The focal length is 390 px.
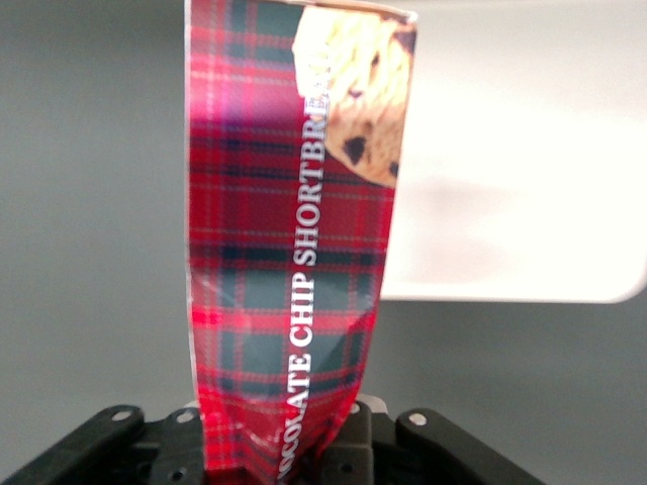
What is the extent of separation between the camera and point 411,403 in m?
0.424

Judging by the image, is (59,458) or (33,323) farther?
(33,323)

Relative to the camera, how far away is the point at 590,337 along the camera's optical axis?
1.271ft

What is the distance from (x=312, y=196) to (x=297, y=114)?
16mm

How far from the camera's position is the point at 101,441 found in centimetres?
9.8

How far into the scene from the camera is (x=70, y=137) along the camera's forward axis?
1.331 feet

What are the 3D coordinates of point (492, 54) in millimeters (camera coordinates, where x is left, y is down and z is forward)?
(-148, -172, 346)

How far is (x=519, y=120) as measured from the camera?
0.352 meters

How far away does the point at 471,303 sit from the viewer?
39.8 cm

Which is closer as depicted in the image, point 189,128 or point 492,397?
point 189,128

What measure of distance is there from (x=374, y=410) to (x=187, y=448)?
58mm

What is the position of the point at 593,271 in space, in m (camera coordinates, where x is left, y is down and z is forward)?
(-0.258, 0.023, 0.375)

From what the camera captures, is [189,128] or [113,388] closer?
[189,128]

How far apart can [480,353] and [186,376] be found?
0.325m

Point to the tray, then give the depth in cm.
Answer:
(526,152), 35.7 cm

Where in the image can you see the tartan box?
(288, 254)

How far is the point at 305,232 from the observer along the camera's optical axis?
7.9 cm

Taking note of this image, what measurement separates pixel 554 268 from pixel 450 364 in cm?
14.1

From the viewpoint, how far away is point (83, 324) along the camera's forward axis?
0.445 meters
